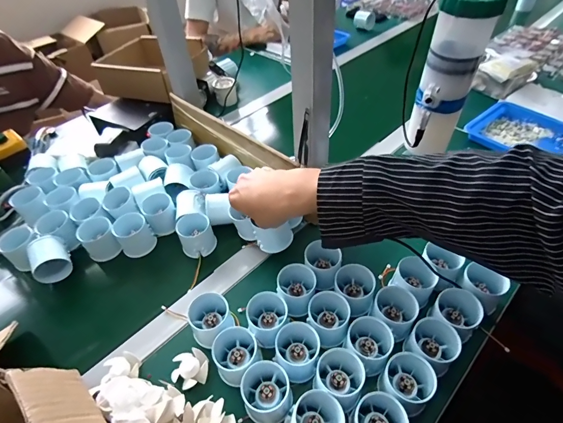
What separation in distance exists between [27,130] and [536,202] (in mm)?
1317

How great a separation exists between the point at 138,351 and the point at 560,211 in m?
0.474

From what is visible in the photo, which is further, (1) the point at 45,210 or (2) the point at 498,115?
(2) the point at 498,115

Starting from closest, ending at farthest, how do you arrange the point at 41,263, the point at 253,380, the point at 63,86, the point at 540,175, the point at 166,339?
1. the point at 540,175
2. the point at 253,380
3. the point at 166,339
4. the point at 41,263
5. the point at 63,86

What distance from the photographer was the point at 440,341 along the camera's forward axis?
0.419 m

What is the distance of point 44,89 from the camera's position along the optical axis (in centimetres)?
103.8

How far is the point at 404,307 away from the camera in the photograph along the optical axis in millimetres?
446

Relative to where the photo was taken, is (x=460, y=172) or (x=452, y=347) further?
(x=452, y=347)

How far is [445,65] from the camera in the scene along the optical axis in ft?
1.188

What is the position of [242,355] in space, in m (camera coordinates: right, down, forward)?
(-0.047, 0.174, 0.409)

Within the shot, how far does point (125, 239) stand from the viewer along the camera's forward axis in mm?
552

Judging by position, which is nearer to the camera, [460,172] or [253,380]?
[460,172]

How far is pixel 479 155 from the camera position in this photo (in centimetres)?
31.5

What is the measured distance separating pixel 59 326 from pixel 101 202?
1.158 feet

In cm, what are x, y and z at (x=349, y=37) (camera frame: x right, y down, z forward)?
(22.7, -57.7, 112.6)

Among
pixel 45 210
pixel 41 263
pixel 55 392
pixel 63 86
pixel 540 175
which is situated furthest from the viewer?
pixel 63 86

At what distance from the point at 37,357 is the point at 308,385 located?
38.3 cm

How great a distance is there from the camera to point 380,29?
1.218 metres

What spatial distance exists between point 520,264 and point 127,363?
0.453m

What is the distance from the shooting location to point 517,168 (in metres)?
0.294

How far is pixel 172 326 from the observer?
471mm

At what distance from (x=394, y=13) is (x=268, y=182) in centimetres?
125.1

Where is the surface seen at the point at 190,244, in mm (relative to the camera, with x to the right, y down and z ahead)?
(-141, 51, 528)
